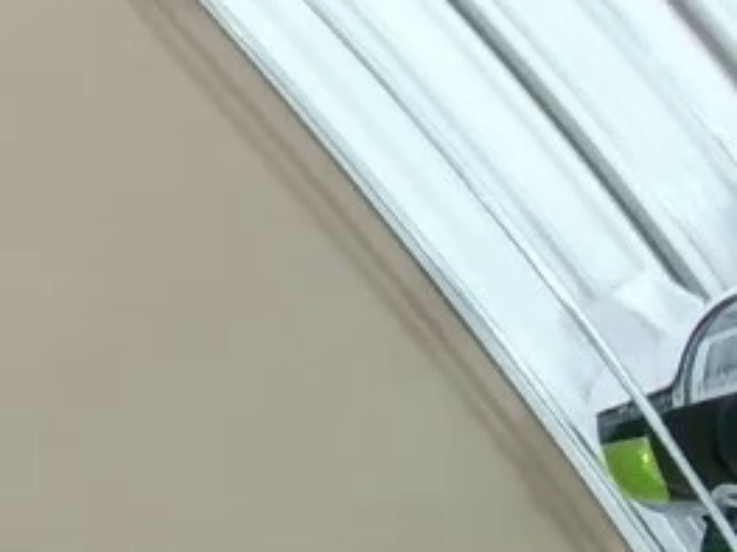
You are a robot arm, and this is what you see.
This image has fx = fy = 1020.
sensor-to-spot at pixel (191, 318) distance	31 cm.
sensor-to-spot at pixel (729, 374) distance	23 cm.
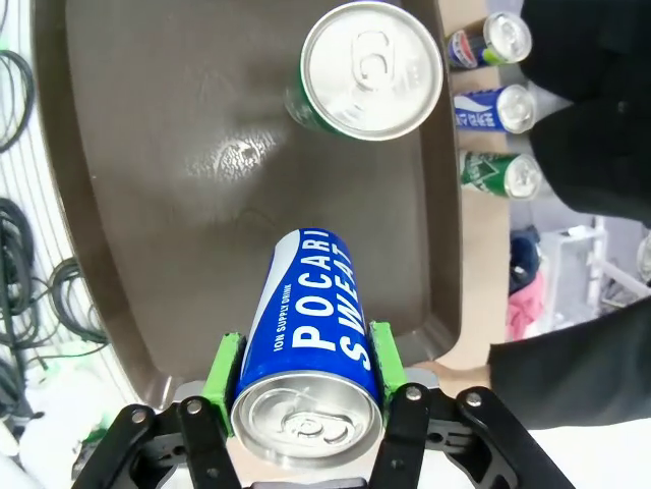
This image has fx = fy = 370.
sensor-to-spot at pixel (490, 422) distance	9 cm.
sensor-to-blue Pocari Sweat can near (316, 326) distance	12 cm.
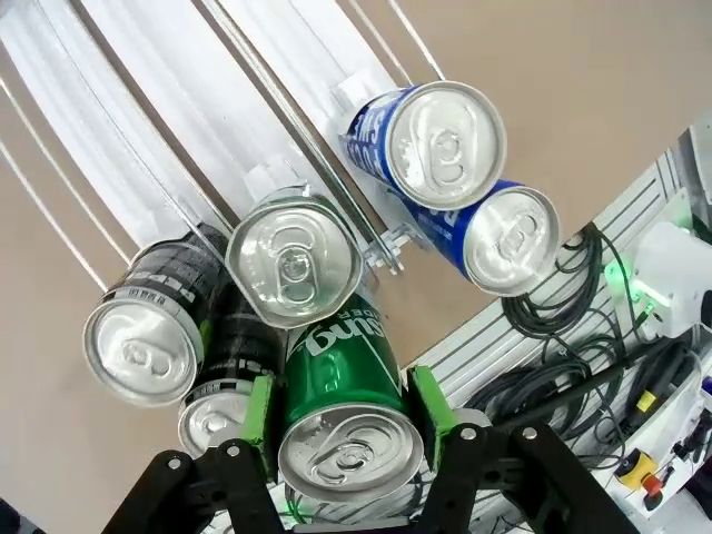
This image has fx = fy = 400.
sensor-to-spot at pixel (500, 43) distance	27 cm.
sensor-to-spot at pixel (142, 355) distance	15 cm.
